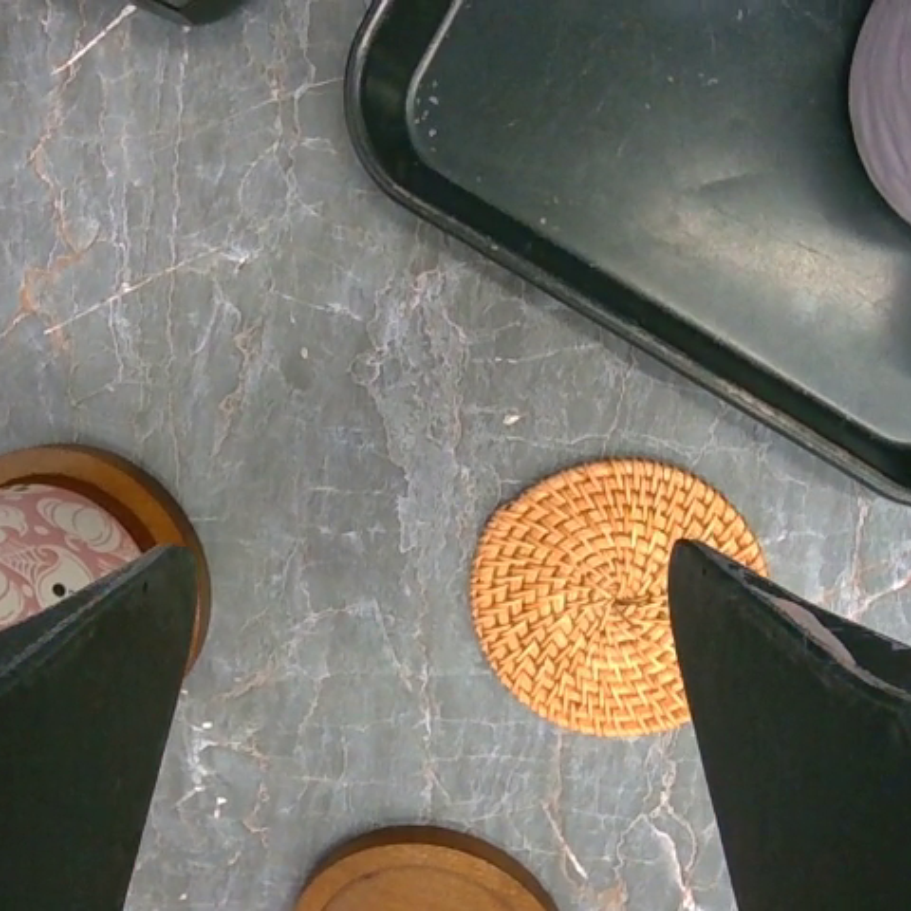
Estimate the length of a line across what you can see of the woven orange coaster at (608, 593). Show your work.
Actual size ≈ 9.9 cm
Edges: (539, 717), (668, 463)
Apparent size = √((668 - 539)² + (717 - 463)²) = 285 px
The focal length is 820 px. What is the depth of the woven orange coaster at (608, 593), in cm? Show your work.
Depth = focal length × actual size / apparent size = 820 × 9.9 / 285 = 28.5 cm
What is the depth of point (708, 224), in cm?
25.8
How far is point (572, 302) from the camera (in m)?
0.246
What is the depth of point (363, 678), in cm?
30.0
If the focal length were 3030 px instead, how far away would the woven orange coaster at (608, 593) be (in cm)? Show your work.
Depth = focal length × actual size / apparent size = 3030 × 9.9 / 285 = 105.3 cm
